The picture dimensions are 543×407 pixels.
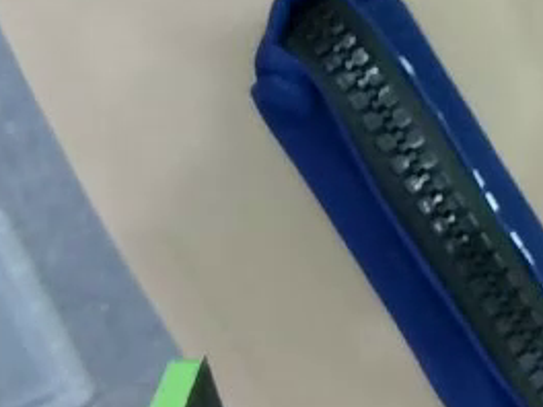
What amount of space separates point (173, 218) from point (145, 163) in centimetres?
2.8

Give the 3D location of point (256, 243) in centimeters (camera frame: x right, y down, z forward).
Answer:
(-0.7, 1.8, 33.4)

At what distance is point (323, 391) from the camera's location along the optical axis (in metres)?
0.34

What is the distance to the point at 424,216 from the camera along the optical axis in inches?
9.12

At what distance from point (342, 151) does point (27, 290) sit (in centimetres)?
112.5

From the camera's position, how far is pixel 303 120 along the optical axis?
0.29 m

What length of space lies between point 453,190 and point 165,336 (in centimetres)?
111.1

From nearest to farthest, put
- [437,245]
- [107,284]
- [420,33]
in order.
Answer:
[437,245], [420,33], [107,284]

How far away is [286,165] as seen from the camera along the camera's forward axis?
1.072ft

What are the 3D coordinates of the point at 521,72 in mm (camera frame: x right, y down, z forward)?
(109, -57, 310)

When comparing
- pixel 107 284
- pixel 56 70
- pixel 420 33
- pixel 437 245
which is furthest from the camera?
pixel 107 284

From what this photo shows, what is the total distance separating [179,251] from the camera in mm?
338

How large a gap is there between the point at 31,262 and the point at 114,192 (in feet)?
3.40

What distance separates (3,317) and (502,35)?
120.6cm

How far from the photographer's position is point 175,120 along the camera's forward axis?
0.33m

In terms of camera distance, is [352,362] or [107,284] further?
[107,284]

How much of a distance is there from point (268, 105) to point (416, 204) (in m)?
0.09

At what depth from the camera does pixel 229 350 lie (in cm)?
34.2

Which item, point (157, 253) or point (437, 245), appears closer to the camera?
point (437, 245)

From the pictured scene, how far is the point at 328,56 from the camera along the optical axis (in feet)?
0.78

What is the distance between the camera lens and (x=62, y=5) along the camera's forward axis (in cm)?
32.8

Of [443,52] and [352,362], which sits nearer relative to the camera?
[443,52]

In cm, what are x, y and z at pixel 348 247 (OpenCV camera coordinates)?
(3.3, 1.9, 31.9)
